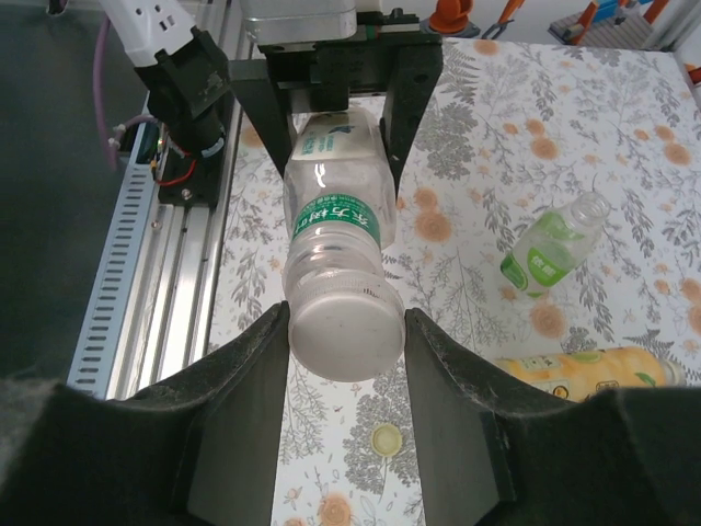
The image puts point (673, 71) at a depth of 71cm.
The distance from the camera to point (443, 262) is 52cm.
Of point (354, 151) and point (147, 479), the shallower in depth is point (147, 479).
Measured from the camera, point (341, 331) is 14cm away.
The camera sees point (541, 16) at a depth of 75cm.
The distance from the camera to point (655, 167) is 61cm.
